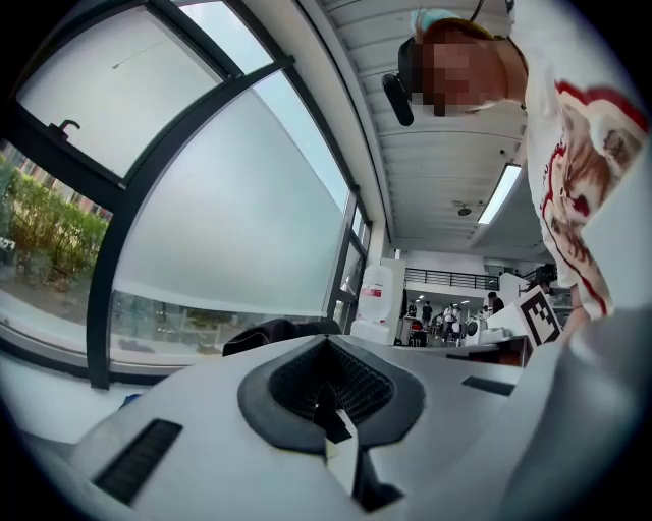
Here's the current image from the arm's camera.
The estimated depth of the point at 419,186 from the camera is 2.1 m.
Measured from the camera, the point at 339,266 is 1.8 m away.
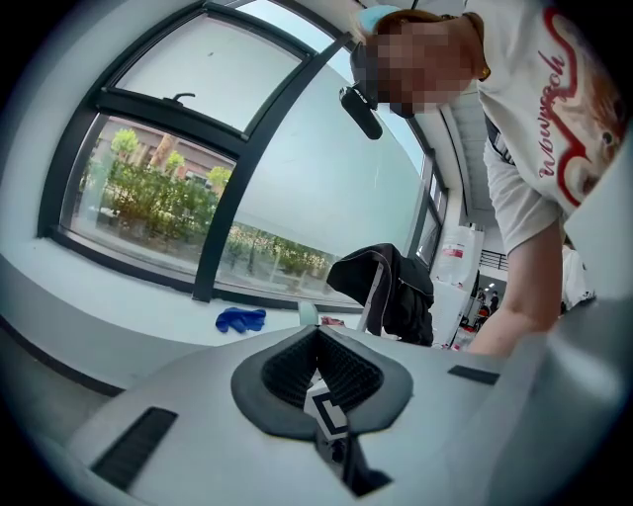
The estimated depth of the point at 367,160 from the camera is 1.0 m.
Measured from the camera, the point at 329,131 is 0.8 m away.
